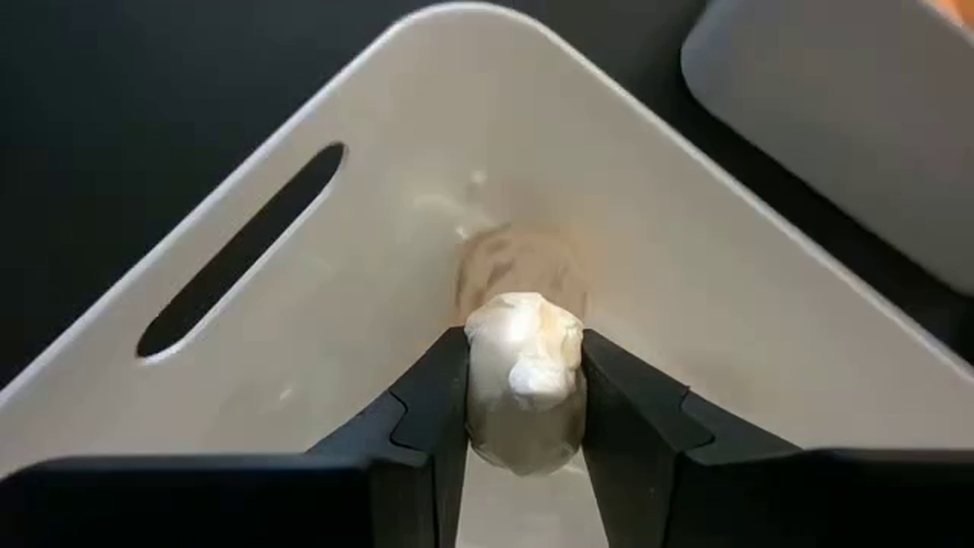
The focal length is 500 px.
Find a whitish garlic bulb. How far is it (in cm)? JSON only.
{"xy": [525, 387], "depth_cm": 8.6}
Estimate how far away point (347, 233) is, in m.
0.171
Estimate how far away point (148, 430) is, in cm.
14.4
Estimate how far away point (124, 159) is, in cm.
15.9
